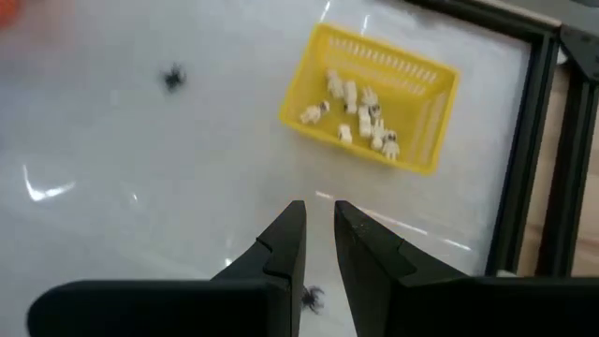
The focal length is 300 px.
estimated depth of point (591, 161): 34 cm
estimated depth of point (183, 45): 35 cm
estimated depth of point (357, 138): 33 cm
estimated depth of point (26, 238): 31 cm
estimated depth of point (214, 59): 35 cm
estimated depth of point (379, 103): 34 cm
